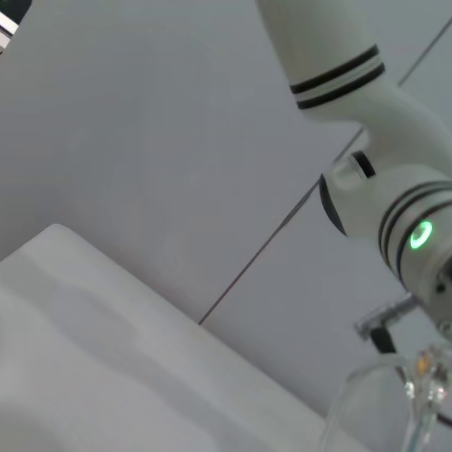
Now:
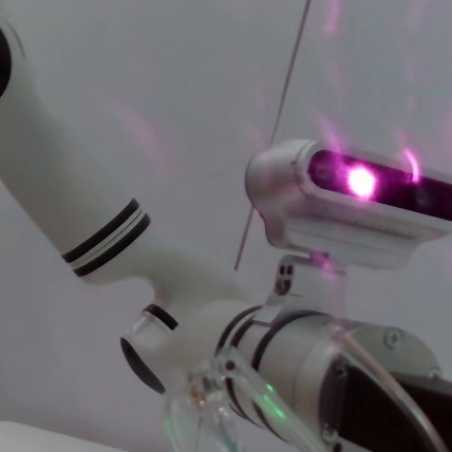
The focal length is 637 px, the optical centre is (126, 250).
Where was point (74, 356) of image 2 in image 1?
[143, 198]
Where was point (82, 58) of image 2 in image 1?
out of view
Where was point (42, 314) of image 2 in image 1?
[131, 150]
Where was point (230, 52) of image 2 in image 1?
out of view
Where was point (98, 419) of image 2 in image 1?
[142, 260]
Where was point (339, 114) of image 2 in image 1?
out of view
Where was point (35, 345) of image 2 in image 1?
[113, 175]
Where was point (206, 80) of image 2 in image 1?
out of view
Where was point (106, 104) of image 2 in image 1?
out of view
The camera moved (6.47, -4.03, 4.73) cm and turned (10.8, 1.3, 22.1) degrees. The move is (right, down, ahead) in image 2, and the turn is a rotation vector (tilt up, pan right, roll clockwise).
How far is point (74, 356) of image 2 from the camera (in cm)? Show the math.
Same point in image 1: (143, 198)
Lens distortion: small
With the camera's turn undone = (143, 198) rotated by (-10.8, -1.3, -22.1) degrees = (131, 316)
Disparity in x = 131 - 74 = 57 px
Pixels from centre = 131 - 126 = 5 px
Depth = (focal length × move right - pixels from centre × move ahead) / disparity = (637 × 6.47 - 5 × 4.73) / 57 = (4121.39 - 23.65) / 57 = 4097.74 / 57 = 71.9 cm
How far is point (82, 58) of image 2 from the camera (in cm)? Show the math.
Same point in image 1: out of view, so can't triangulate
Estimated depth ≈ 69.1 cm
